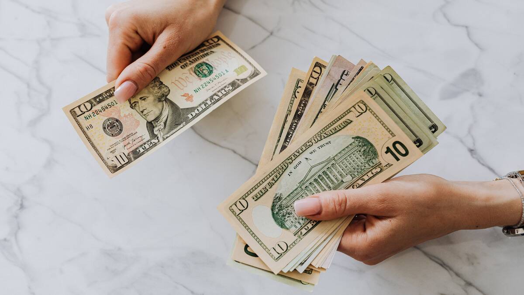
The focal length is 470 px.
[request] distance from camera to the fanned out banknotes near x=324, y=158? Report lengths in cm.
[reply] 39.3 centimeters
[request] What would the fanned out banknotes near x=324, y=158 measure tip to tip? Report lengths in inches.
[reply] 8.1 inches
